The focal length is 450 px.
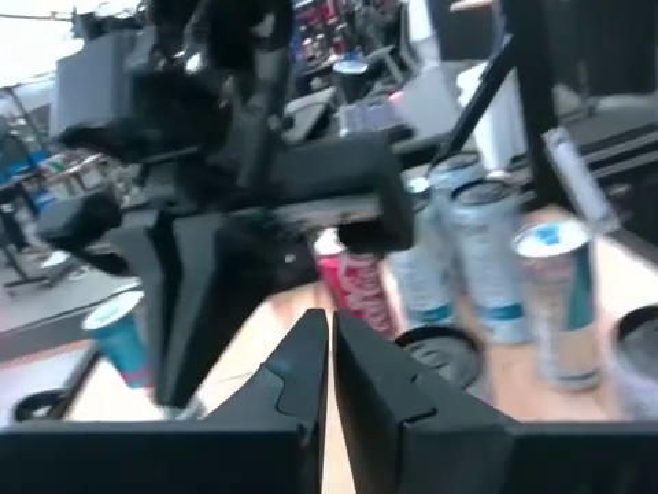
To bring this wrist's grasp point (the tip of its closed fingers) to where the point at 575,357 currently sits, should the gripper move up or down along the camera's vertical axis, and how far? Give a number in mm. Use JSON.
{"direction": "down", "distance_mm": 67}

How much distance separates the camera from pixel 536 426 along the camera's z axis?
0.121 feet

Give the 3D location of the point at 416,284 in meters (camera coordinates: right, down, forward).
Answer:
(0.083, 0.037, 0.441)

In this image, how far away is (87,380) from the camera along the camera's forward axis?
0.63m

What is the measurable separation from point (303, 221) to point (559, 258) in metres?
0.22

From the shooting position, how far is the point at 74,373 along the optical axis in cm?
62.9

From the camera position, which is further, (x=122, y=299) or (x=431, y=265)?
(x=431, y=265)

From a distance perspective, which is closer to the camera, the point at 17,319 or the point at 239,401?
the point at 239,401

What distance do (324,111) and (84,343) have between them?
2.36 meters

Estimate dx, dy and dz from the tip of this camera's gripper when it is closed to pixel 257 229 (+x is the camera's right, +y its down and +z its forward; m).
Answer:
(-0.030, -0.027, 0.073)

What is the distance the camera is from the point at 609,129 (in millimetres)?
2992

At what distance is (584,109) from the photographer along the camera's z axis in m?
3.39

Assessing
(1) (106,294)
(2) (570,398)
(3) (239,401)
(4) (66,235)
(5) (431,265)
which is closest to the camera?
(3) (239,401)

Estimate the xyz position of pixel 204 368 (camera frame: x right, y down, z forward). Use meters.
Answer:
(-0.052, 0.051, 0.182)

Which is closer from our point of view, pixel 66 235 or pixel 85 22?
pixel 66 235

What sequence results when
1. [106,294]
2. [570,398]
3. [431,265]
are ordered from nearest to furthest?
[570,398], [431,265], [106,294]

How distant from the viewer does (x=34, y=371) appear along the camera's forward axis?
2590mm

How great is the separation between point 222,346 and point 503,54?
54.2cm

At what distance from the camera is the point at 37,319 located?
3.31m

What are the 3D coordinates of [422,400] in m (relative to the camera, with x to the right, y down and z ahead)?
(0.013, 0.022, 0.064)

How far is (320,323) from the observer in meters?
0.10

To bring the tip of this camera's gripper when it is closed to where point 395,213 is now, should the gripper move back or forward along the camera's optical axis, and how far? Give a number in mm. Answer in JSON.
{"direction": "forward", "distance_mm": 61}

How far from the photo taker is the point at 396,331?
20.37 inches

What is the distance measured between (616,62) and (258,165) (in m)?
3.69

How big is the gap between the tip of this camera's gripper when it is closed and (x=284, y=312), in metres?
0.53

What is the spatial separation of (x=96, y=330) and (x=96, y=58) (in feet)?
0.88

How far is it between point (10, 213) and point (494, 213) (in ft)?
15.60
